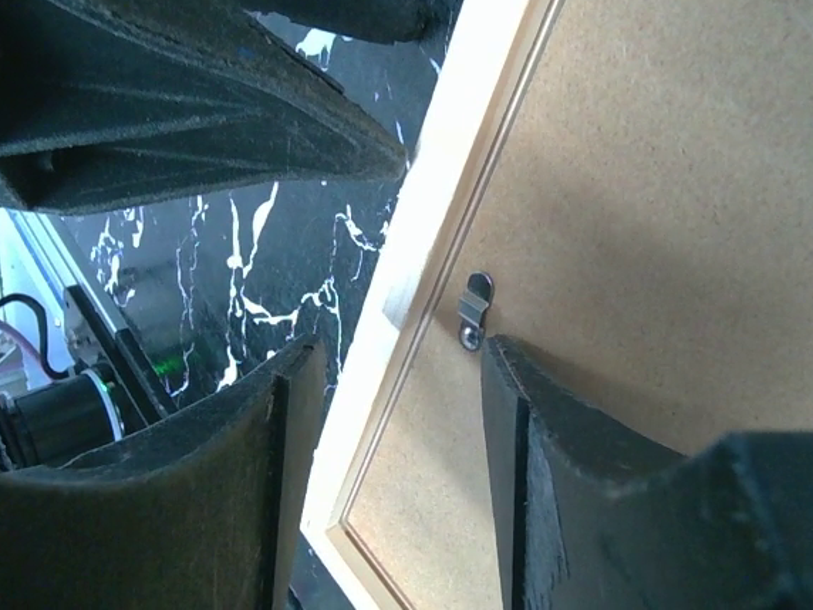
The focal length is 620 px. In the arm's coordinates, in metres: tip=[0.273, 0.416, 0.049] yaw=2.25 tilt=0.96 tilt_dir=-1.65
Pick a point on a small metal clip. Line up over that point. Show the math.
Small metal clip: at (478, 296)
Going straight down, the gripper lands at: (451, 328)
Error right in the image ≈ 0.011 m
Error up in the image ≈ 0.012 m
Image right, in the arm's axes = (cos(yaw), sin(yaw)) = (cos(2.25), sin(2.25)) = (-0.628, 0.778)
Image up, in the arm's axes = (-sin(yaw), cos(yaw)) = (-0.778, -0.628)
Move = error right · image right + error up · image up = 0.011 · (-0.628, 0.778) + 0.012 · (-0.778, -0.628) = (-0.016, 0.001) m
Target = tip + move = (0.273, 0.416) + (-0.016, 0.001) = (0.257, 0.417) m
Distance to move = √((-0.016)² + 0.001²) = 0.016 m
Lined up to begin with (within 0.02 m)? 0.016 < 0.02, so yes
